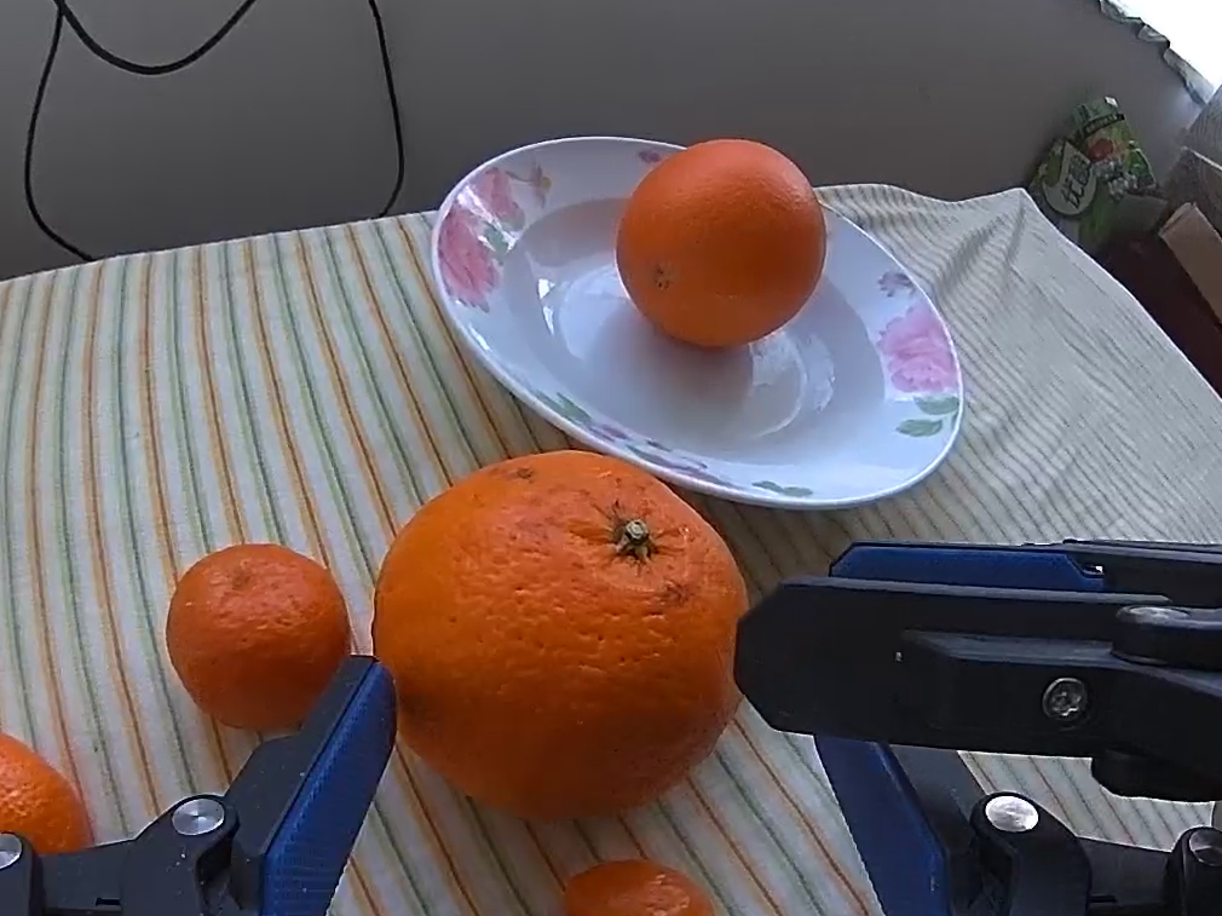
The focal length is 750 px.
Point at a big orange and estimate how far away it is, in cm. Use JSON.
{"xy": [555, 610], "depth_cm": 11.7}
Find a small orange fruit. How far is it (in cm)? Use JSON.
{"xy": [259, 621], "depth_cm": 12.7}
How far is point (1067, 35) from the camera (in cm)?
58.8
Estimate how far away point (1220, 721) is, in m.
0.049
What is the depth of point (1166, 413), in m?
0.325
